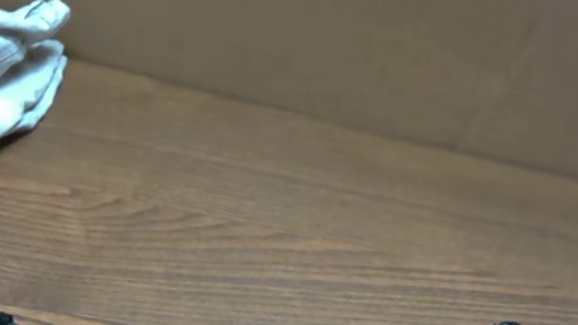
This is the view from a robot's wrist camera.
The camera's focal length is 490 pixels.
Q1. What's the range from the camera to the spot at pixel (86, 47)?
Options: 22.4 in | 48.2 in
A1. 22.4 in

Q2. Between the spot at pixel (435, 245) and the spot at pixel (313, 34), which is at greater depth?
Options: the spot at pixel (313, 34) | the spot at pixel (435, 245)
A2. the spot at pixel (313, 34)

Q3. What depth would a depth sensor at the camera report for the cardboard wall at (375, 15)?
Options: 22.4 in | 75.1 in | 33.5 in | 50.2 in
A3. 22.4 in

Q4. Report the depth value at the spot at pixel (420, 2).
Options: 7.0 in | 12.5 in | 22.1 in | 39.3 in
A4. 22.1 in

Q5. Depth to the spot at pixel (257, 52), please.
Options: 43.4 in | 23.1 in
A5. 23.1 in

